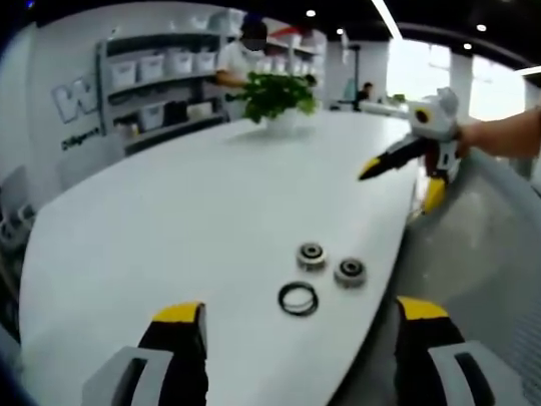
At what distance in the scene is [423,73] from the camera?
2.76 meters

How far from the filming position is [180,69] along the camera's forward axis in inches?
68.97

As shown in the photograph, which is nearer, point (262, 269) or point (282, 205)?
point (262, 269)

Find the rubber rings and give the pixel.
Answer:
(299,298)

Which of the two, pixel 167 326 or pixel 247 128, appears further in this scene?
pixel 247 128

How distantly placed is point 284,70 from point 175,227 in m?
3.31

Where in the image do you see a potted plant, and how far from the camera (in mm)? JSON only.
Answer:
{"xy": [278, 94], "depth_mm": 793}

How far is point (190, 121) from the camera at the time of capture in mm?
2092

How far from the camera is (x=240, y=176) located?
562 millimetres

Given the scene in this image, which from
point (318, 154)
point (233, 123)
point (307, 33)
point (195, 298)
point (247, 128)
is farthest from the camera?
point (307, 33)

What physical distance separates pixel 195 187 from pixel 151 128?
193.0cm

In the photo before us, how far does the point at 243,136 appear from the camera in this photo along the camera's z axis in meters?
0.96

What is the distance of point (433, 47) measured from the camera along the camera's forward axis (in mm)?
2373

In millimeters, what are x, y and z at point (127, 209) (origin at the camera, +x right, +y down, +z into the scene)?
(-374, 14, 466)

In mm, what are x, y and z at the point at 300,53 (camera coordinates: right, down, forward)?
(430, -2574, 3002)

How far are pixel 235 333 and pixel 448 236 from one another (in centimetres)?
31.7

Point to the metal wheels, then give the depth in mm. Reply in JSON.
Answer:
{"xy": [350, 274], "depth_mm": 240}

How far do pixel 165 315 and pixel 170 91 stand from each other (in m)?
2.64

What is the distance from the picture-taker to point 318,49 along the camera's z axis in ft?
10.44

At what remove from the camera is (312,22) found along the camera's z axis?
3074 millimetres
